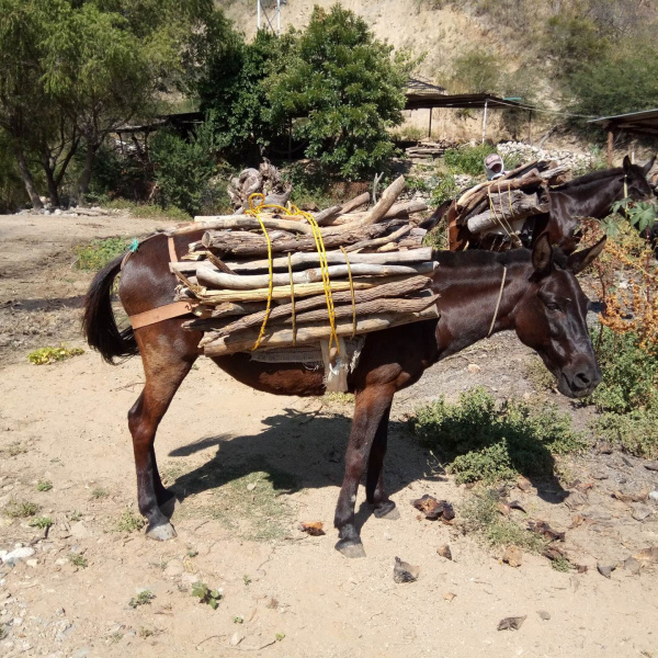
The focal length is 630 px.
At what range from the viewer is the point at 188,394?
20.4ft

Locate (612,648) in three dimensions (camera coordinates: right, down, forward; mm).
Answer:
(1394, 1571, 3098)

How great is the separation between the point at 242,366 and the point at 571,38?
104 feet

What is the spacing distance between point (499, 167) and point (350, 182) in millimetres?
14599

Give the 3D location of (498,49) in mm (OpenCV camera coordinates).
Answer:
(8806, -14505, 32750)

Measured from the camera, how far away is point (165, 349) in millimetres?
3938

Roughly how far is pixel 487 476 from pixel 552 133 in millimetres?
24824

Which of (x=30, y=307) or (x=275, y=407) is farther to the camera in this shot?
(x=30, y=307)

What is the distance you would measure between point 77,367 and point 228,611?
13.6 ft

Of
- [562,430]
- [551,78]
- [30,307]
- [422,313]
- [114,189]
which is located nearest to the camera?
[422,313]

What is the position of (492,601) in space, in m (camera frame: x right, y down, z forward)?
(0.90, 1.49, 3.44)

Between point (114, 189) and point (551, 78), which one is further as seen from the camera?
point (551, 78)

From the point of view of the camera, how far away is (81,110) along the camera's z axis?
72.4ft

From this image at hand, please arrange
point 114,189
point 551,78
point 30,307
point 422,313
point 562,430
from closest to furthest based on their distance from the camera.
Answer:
point 422,313, point 562,430, point 30,307, point 114,189, point 551,78

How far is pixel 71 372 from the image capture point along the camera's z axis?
6.60m

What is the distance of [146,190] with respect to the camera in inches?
963

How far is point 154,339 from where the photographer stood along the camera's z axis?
3938 mm

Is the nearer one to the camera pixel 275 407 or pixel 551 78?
pixel 275 407

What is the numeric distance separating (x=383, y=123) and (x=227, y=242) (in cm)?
1858

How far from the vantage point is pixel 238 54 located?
78.6 feet

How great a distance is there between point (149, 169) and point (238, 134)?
3963 millimetres

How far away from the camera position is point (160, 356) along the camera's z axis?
13.0 ft

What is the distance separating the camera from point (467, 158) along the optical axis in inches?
868
